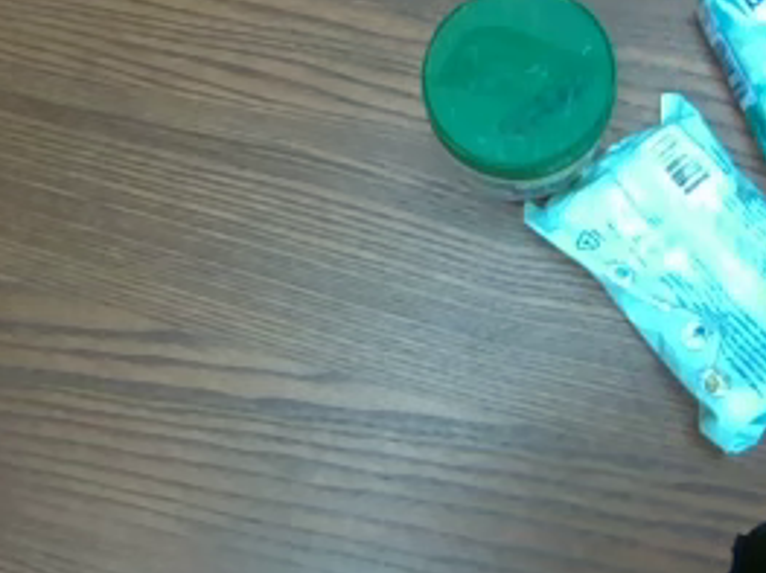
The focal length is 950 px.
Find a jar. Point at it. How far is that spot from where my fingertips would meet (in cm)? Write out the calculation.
Where the fingertips would meet: pixel (281, 565), depth ≈ 9.5 cm
Jar: pixel (519, 50), depth ≈ 32.2 cm
Ahead = object depth - fingertip depth = 32.2 - 9.5 = 22.7 cm
Right of the fingertips ≈ 8.1 cm
Down from the fingertips ≈ -9.2 cm
Straight-line distance = √(ahead² + right² + down²) = √(22.7² + 8.1² + (-9.2)²) = 25.8 cm
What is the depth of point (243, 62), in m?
0.435
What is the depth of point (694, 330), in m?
0.348
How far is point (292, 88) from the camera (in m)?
0.428
